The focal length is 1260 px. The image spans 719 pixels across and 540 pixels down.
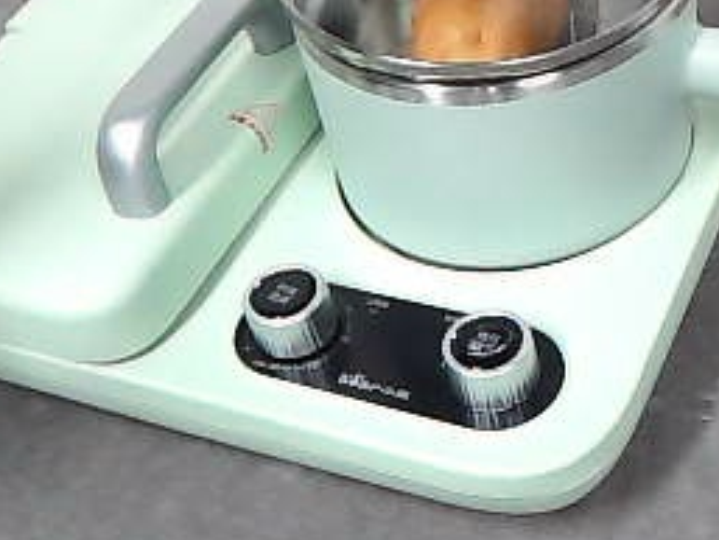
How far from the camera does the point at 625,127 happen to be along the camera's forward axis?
17.87 inches

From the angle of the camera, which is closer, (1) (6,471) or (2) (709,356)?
(2) (709,356)

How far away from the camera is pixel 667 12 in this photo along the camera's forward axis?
1.452ft

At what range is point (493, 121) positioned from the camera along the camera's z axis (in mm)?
437

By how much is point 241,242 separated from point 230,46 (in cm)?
8.5

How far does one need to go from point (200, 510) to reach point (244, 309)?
0.091m

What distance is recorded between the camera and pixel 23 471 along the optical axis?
1.803ft

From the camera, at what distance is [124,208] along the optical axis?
1.665 ft

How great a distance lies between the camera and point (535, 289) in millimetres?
481

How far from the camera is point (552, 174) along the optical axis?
45.5 centimetres

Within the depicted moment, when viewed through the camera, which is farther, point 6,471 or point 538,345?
point 6,471

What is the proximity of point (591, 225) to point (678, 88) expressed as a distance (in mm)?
60

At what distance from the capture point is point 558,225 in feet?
1.555

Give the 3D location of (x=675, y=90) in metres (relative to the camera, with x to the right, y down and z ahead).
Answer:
(0.117, -0.066, 0.463)

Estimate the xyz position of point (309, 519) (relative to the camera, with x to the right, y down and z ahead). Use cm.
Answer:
(-2.0, 9.8, 49.6)

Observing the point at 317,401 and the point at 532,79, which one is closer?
the point at 532,79

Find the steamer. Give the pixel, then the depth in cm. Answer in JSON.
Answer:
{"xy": [504, 152], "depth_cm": 44.6}

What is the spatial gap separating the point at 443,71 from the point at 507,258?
0.089m
